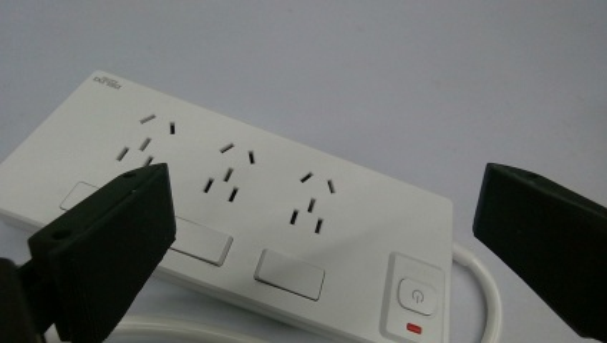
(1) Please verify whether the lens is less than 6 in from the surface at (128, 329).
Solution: yes
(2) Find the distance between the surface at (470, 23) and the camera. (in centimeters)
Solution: 31.4 cm or so.
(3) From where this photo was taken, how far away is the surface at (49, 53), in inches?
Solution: Approximately 7.8 in.
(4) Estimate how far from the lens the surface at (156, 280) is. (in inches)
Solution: Around 5.8 in.
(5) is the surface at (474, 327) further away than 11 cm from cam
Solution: yes
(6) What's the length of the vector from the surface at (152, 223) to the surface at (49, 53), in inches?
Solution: roughly 7.7 in
